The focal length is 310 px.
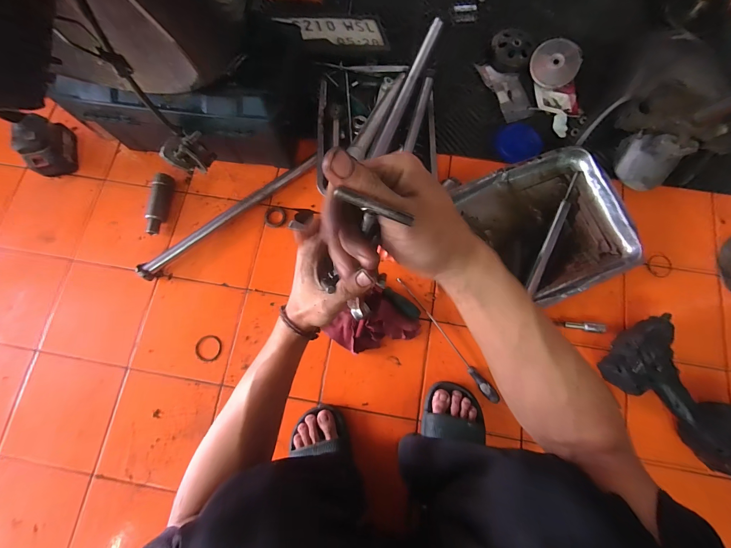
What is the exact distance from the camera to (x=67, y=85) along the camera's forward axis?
583 millimetres

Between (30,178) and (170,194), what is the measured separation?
36.5 cm

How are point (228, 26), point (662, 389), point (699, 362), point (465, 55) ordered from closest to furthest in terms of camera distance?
point (228, 26) < point (662, 389) < point (699, 362) < point (465, 55)

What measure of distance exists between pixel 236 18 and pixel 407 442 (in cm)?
68.8

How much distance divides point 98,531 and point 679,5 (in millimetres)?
1889

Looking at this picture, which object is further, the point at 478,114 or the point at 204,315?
the point at 478,114

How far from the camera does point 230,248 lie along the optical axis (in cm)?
70.5

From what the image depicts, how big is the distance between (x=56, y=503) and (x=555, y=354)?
0.89 metres

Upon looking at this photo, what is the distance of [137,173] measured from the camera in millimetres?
763

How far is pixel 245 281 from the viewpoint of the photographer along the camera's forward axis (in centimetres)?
69.0

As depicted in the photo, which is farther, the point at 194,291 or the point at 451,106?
the point at 451,106

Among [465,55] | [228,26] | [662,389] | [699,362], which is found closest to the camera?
[228,26]

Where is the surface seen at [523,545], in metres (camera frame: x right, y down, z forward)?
(0.090, 0.156, 0.178)

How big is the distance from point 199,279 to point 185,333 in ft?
0.39

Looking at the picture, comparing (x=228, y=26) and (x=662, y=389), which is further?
(x=662, y=389)

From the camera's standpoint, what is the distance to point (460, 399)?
1.973ft

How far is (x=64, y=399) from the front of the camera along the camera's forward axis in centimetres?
63.3

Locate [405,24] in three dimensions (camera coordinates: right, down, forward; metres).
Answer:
(0.104, -0.660, 0.826)

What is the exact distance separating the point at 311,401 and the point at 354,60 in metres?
0.80

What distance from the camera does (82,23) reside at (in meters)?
0.42

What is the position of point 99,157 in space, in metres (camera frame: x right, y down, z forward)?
(-0.658, -0.288, 0.773)

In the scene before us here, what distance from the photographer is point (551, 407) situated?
0.28m

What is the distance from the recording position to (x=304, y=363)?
0.64m
